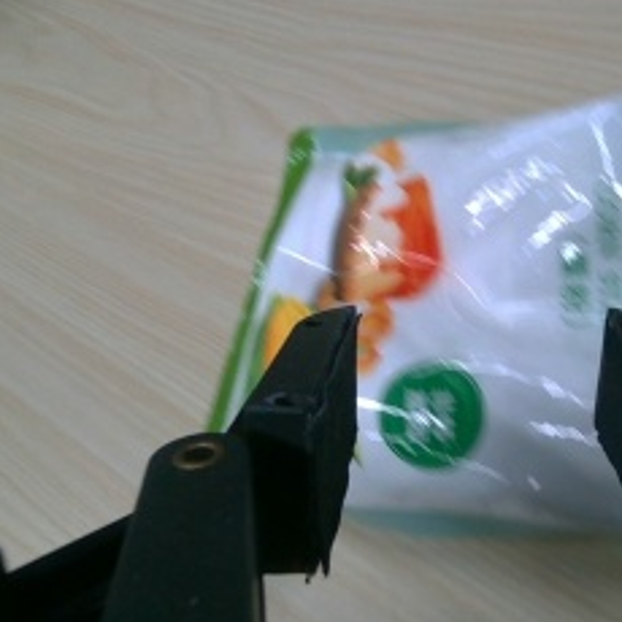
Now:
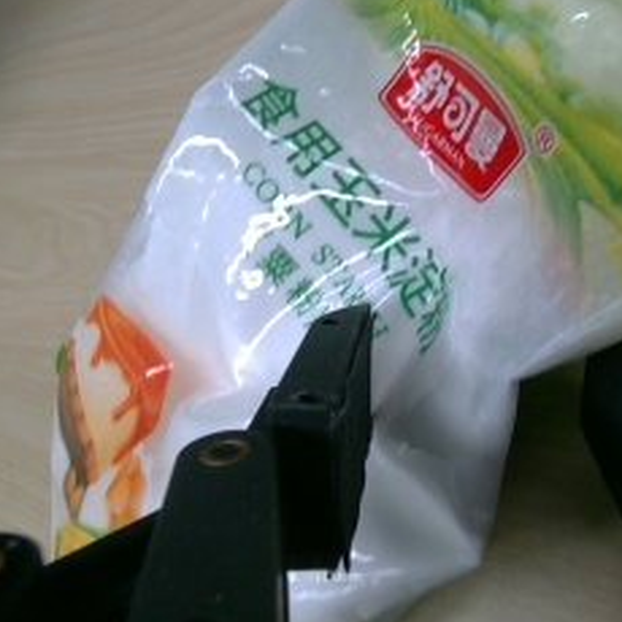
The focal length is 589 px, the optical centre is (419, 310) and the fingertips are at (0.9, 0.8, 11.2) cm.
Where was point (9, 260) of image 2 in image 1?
[91, 92]
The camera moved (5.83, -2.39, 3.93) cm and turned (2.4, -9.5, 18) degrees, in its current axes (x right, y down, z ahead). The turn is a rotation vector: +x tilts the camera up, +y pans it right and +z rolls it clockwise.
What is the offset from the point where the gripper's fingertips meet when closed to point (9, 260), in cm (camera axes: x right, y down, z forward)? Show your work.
Match in image 1: (91, 92)
Lens distortion: small
Corrected for the turn = (91, 92) rotated by (-2.4, 9.5, -18) degrees = (169, 222)
Disparity in x = 169 - 9 = 160 px
Pixels from centre = 169 - 419 = -250 px
Depth = (focal length * move right - pixels from centre * move ahead) / disparity = (589 * 5.83 - (-250) * 3.93) / 160 = (3433.87 - (-982.5)) / 160 = 4416.37 / 160 = 27.6 cm
Right of the camera ≈ -19.4 cm
Down from the camera ≈ -2.3 cm
From the fingertips = (right, down, depth) - fingertips = (-19.4, -2.3, 27.6) - (0.9, 0.8, 11.2) = (-20.3, -3.1, 16.4) cm
If I closed now, would that point be between the fingertips? no
